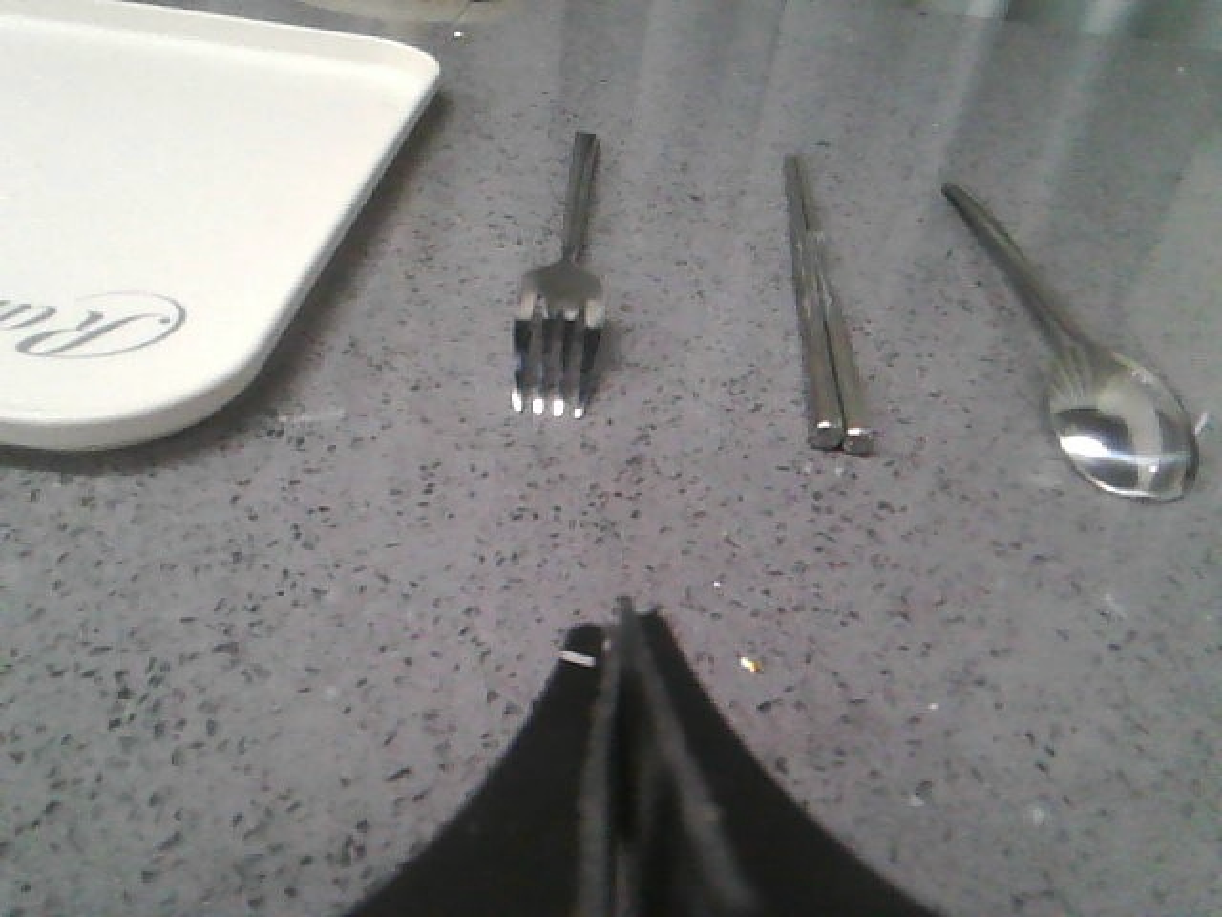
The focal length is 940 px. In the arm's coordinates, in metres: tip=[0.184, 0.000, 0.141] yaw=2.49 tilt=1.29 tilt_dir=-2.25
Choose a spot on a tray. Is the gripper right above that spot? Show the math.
Tray: pixel (193, 157)
Spot straight below the gripper: (609, 862)
Gap right in the picture ≈ -0.137 m
Gap up in the picture ≈ 0.229 m
Picture right, in the arm's axes = (cos(yaw), sin(yaw)) = (cos(2.49), sin(2.49)) = (-0.795, 0.606)
Picture up, in the arm's axes = (-sin(yaw), cos(yaw)) = (-0.606, -0.795)
Move = gap right × picture right + gap up × picture up = -0.137 × (-0.795, 0.606) + 0.229 × (-0.606, -0.795) = (-0.030, -0.265) m
Target = tip + move = (0.184, 0.000) + (-0.030, -0.265) = (0.154, -0.265) m
Length of the move = √((-0.030)² + (-0.265)²) = 0.267 m
Lined up (within 0.02 m)? 0.267 ≥ 0.02, so no
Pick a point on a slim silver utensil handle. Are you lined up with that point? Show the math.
Slim silver utensil handle: pixel (583, 142)
Spot straight below the gripper: (609, 862)
Gap right in the picture ≈ -0.010 m
Gap up in the picture ≈ 0.285 m
Picture right, in the arm's axes = (cos(yaw), sin(yaw)) = (cos(2.49), sin(2.49)) = (-0.795, 0.606)
Picture up, in the arm's axes = (-sin(yaw), cos(yaw)) = (-0.606, -0.795)
Move = gap right × picture right + gap up × picture up = -0.010 × (-0.795, 0.606) + 0.285 × (-0.606, -0.795) = (-0.165, -0.233) m
Target = tip + move = (0.184, 0.000) + (-0.165, -0.233) = (0.019, -0.233) m
Length of the move = √((-0.165)² + (-0.233)²) = 0.286 m
Lined up (within 0.02 m)? 0.286 ≥ 0.02, so no
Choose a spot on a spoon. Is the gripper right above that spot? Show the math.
Spoon: pixel (1121, 428)
Spot straight below the gripper: (609, 862)
Gap right in the picture ≈ 0.133 m
Gap up in the picture ≈ 0.124 m
Picture right, in the arm's axes = (cos(yaw), sin(yaw)) = (cos(2.49), sin(2.49)) = (-0.795, 0.606)
Picture up, in the arm's axes = (-sin(yaw), cos(yaw)) = (-0.606, -0.795)
Move = gap right × picture right + gap up × picture up = 0.133 × (-0.795, 0.606) + 0.124 × (-0.606, -0.795) = (-0.181, -0.018) m
Target = tip + move = (0.184, 0.000) + (-0.181, -0.018) = (0.003, -0.018) m
Length of the move = √((-0.181)² + (-0.018)²) = 0.182 m
Lined up (within 0.02 m)? 0.182 ≥ 0.02, so no
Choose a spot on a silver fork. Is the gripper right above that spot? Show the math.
Silver fork: pixel (562, 314)
Spot straight below the gripper: (609, 862)
Gap right in the picture ≈ -0.013 m
Gap up in the picture ≈ 0.136 m
Picture right, in the arm's axes = (cos(yaw), sin(yaw)) = (cos(2.49), sin(2.49)) = (-0.795, 0.606)
Picture up, in the arm's axes = (-sin(yaw), cos(yaw)) = (-0.606, -0.795)
Move = gap right × picture right + gap up × picture up = -0.013 × (-0.795, 0.606) + 0.136 × (-0.606, -0.795) = (-0.072, -0.116) m
Target = tip + move = (0.184, 0.000) + (-0.072, -0.116) = (0.112, -0.116) m
Length of the move = √((-0.072)² + (-0.116)²) = 0.137 m
Lined up (within 0.02 m)? 0.137 ≥ 0.02, so no
